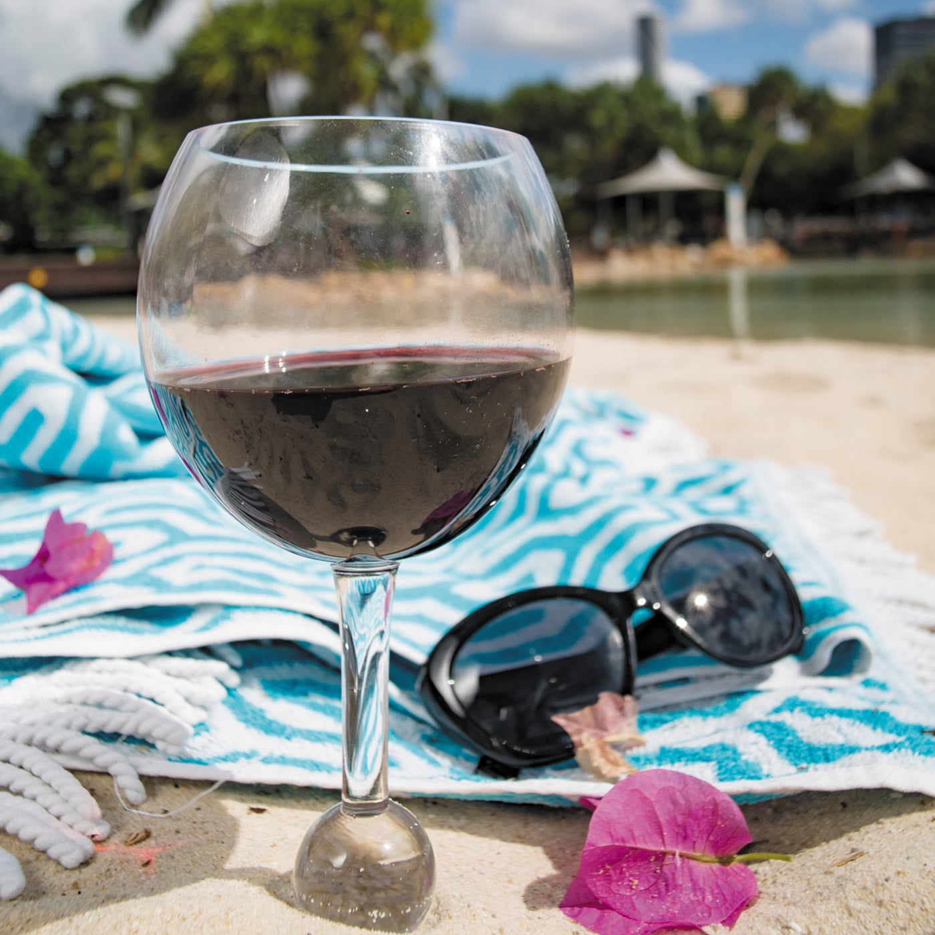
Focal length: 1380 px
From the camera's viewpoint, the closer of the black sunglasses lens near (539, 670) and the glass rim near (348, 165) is the glass rim.
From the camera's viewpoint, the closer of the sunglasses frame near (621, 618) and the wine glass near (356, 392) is the wine glass.
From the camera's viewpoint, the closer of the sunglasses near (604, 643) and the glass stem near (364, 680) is the glass stem.
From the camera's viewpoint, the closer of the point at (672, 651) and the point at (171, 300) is the point at (171, 300).
